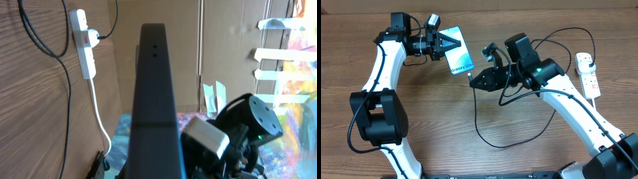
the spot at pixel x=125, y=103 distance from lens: 108 centimetres
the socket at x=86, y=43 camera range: 55 centimetres
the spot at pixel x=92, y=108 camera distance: 67 centimetres
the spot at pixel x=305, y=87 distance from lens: 105 centimetres
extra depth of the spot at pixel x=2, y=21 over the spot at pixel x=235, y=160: 13 centimetres
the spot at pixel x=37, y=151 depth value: 38 centimetres
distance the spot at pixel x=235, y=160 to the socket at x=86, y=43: 51 centimetres
